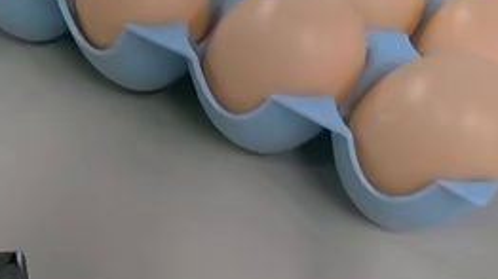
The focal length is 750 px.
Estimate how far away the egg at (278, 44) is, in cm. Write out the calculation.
Actual size: about 4.5 cm
Endpoints: (208, 51), (363, 36)
Size in pixels = sqrt((363 - 208)^2 + (51 - 36)^2) = 156 px
Distance = focal length * actual size / size in pixels = 750 * 4.5 / 156 = 21.6 cm
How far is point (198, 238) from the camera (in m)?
0.207
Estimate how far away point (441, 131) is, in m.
0.196
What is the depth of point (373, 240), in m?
0.215
